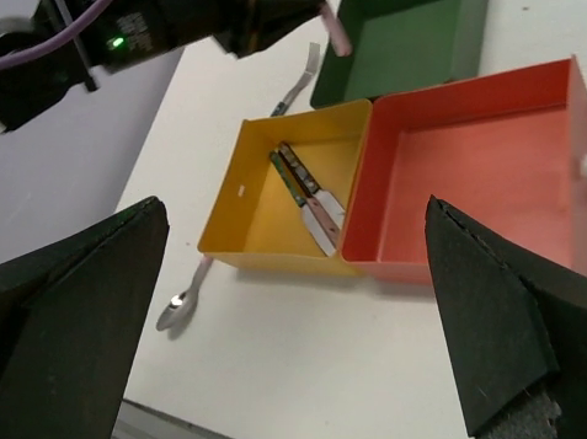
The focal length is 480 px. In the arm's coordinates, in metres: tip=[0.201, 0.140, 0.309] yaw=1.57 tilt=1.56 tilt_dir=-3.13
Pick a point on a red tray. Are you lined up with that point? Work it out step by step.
Red tray: at (496, 144)
Going straight down, the gripper lands at: (560, 392)
Offset right in the picture ≈ 0.006 m (as if seen from straight overhead; perspective puts the point's pixel left of the landing spot)
Offset up in the picture ≈ 0.220 m
Picture right, in the arm's axes = (cos(yaw), sin(yaw)) = (cos(1.57), sin(1.57)) = (0.001, 1.000)
Picture up, in the arm's axes = (-sin(yaw), cos(yaw)) = (-1.000, 0.001)
Move = offset right * picture right + offset up * picture up = 0.006 * (0.001, 1.000) + 0.220 * (-1.000, 0.001) = (-0.220, 0.006) m
Target = tip + move = (0.201, 0.140) + (-0.220, 0.006) = (-0.019, 0.146) m
Distance to move = sqrt((-0.220)^2 + 0.006^2) = 0.220 m
Lined up (within 0.02 m)? 0.220 >= 0.02, so no
